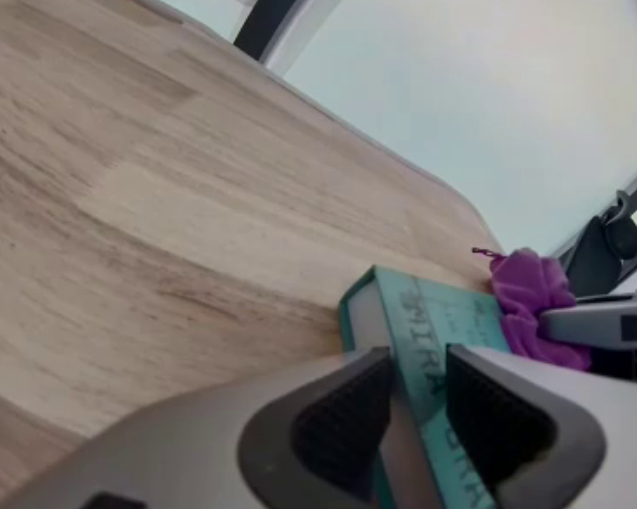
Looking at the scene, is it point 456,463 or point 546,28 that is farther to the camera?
point 546,28

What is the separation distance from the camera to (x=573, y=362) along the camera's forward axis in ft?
0.371

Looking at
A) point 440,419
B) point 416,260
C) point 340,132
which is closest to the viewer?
point 440,419

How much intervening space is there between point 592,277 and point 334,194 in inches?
32.34

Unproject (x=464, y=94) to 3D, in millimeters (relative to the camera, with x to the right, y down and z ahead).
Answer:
(397, -471, 583)

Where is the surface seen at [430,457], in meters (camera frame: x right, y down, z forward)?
(0.032, 0.071, 0.073)

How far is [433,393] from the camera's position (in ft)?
0.321

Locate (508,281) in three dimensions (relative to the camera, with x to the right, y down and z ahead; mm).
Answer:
(141, 25, 163)

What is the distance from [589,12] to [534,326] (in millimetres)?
980

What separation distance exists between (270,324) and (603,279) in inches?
37.93

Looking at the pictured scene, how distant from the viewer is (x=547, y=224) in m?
0.845

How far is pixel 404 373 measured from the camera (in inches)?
4.29

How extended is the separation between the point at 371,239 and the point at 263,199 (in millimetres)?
86

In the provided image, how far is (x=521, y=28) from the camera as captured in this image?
1.327 feet

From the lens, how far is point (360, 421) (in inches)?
3.52

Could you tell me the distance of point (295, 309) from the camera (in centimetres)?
13.2

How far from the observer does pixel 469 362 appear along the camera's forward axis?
3.41 inches

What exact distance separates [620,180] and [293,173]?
1414 millimetres

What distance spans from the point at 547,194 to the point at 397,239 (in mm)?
1004

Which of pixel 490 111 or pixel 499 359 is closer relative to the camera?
pixel 499 359

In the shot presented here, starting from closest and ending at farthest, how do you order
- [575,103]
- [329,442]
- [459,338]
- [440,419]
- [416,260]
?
[329,442] → [440,419] → [459,338] → [416,260] → [575,103]

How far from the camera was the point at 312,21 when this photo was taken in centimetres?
54.0

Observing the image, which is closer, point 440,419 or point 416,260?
point 440,419
